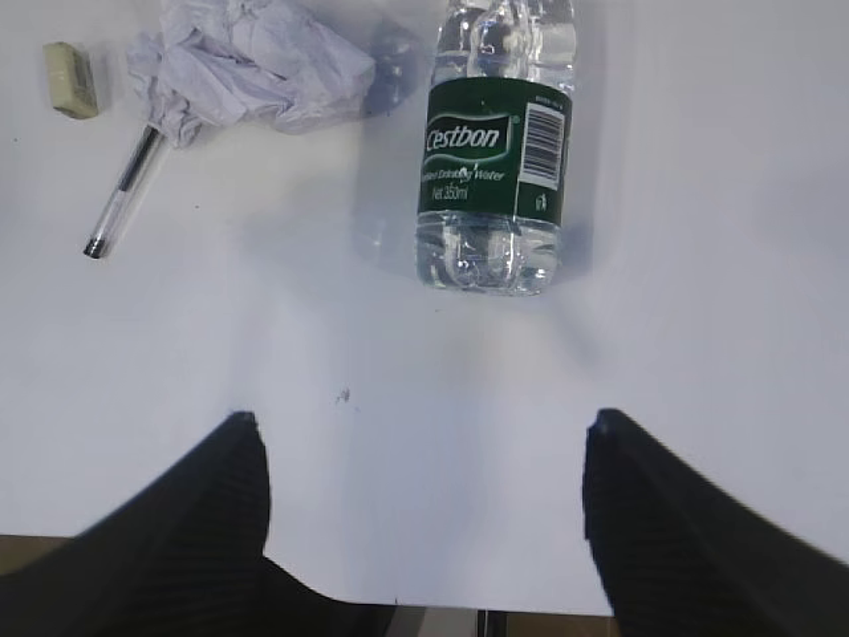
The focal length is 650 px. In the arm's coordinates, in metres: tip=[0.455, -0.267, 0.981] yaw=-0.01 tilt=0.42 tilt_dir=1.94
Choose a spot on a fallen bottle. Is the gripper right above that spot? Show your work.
Fallen bottle: pixel (494, 145)
Where the gripper would land: (478, 330)
Error right in the picture ≈ 0.009 m
Error up in the picture ≈ 0.078 m
Picture right, in the arm's axes = (cos(yaw), sin(yaw)) = (cos(-0.01), sin(-0.01)) = (1.000, -0.010)
Picture up, in the arm's axes = (-sin(yaw), cos(yaw)) = (0.010, 1.000)
Move = error right × picture right + error up × picture up = 0.009 × (1.000, -0.010) + 0.078 × (0.010, 1.000) = (0.010, 0.078) m
New position = tip + move = (0.455, -0.267) + (0.010, 0.078) = (0.465, -0.189) m
Distance to move = √(0.010² + 0.078²) = 0.079 m
Lined up (within 0.02 m)? 0.079 ≥ 0.02, so no
